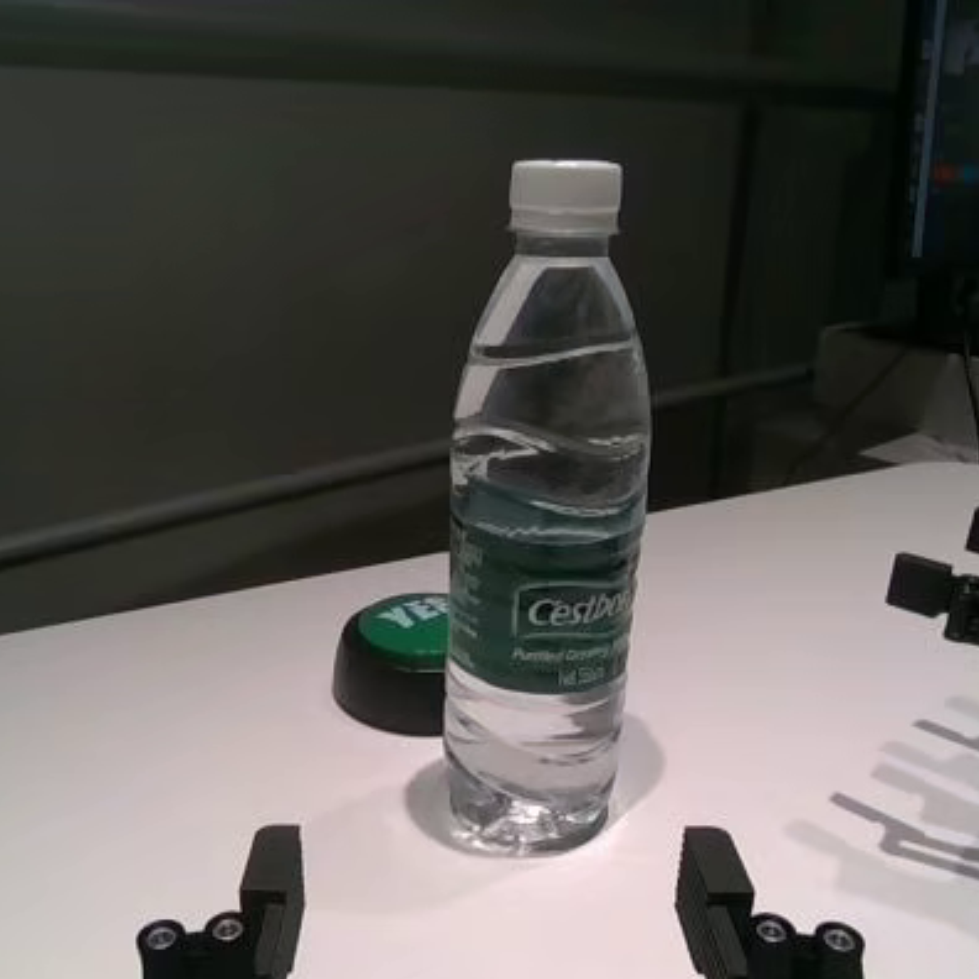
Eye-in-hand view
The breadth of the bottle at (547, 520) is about 6.2 centimeters.
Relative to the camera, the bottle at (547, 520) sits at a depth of 29.7 centimeters.
